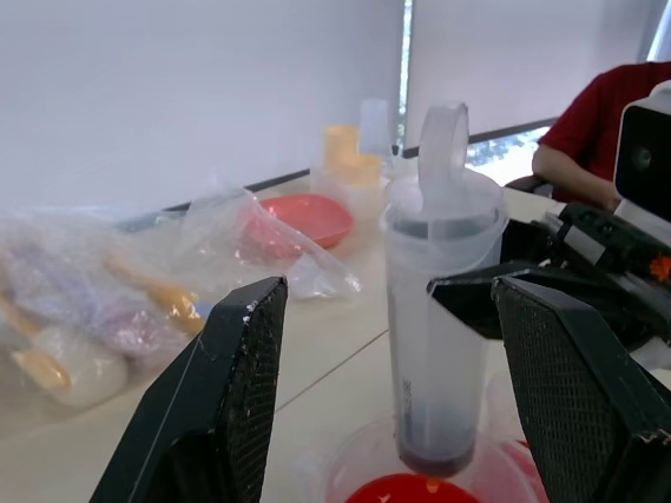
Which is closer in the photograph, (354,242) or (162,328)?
(162,328)

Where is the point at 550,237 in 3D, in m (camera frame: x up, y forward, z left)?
(0.006, 0.189, -0.089)

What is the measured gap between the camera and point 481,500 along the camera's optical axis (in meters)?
0.221

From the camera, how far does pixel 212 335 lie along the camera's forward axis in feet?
0.236

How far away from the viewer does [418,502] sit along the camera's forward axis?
0.226 m

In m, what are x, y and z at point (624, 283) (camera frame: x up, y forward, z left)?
(-0.011, 0.161, -0.103)

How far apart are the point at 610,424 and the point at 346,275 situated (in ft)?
1.430

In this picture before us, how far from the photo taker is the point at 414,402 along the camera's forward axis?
0.638 ft

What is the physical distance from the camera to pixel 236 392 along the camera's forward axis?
66 millimetres

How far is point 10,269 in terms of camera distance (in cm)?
43.6

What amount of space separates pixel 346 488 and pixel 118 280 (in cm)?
30.2

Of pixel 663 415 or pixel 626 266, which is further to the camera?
pixel 626 266

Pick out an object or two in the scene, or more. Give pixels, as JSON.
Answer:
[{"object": "clear plastic syringe", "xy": [436, 326]}]

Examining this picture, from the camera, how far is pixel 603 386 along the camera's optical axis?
6.2 cm

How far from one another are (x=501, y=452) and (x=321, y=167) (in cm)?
54.7

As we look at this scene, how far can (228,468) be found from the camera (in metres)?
0.062

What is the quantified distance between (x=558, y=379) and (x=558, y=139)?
1.106m

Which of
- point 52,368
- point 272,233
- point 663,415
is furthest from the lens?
point 272,233
